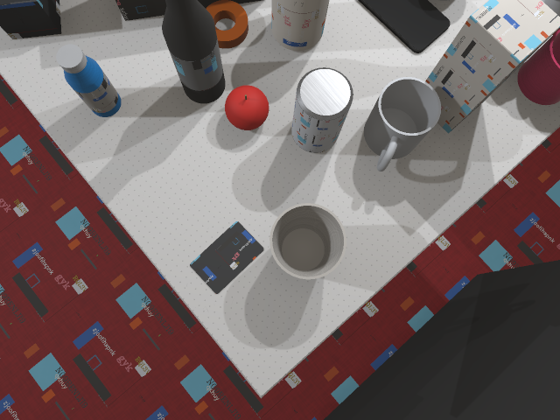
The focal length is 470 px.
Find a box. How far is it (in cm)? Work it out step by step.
Position in the image: (488, 54)
Edge pixels: (460, 30), (506, 78)
Size in pixels = √((506 − 460)² + (78 − 30)²) = 66 px
Actual size ≈ 7.1 cm
Distance = focal length × actual size / size in pixels = 470 × 7.1 / 66 = 50.6 cm
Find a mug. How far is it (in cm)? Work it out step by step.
Position in the image: (403, 114)
Edge pixels: (371, 148), (429, 84)
Size in pixels = √((429 − 371)² + (148 − 84)²) = 86 px
Actual size ≈ 11.1 cm
Distance = focal length × actual size / size in pixels = 470 × 11.1 / 86 = 60.7 cm
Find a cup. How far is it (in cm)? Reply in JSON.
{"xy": [308, 241], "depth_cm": 62.3}
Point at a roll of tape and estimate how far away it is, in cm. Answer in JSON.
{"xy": [232, 14], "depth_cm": 67.8}
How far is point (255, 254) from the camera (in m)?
0.621
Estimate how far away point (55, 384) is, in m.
1.431
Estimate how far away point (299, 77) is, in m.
0.677
